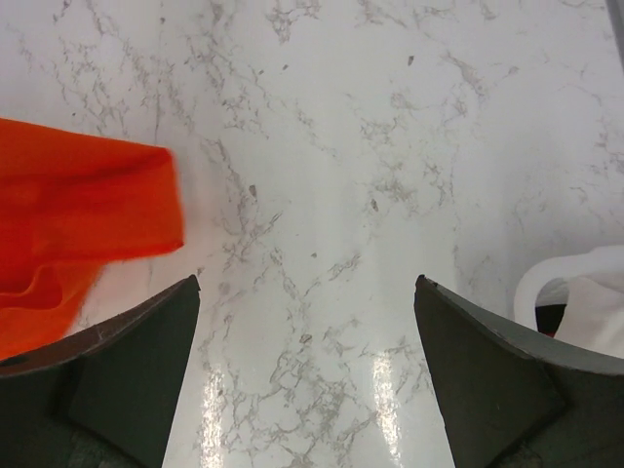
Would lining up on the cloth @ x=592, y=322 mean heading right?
yep

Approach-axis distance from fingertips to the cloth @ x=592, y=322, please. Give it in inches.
1.3 inches

